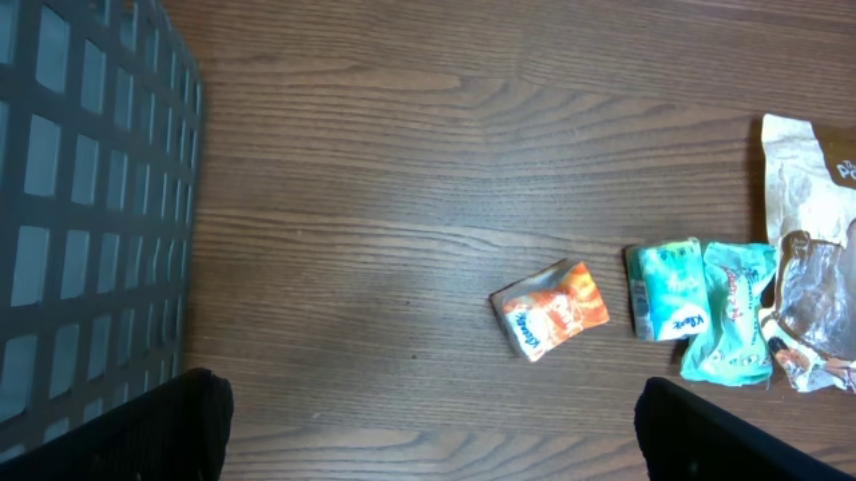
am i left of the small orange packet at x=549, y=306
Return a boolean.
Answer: true
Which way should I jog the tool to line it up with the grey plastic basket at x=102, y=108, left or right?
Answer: left
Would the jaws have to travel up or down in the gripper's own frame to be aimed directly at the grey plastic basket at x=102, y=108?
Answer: up
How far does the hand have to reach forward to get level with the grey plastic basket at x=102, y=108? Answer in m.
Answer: 0.109 m
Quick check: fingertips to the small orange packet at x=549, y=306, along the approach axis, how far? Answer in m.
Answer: 0.193 m
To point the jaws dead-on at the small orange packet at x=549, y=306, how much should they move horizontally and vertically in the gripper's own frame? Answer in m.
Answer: right 0.087 m; down 0.110 m
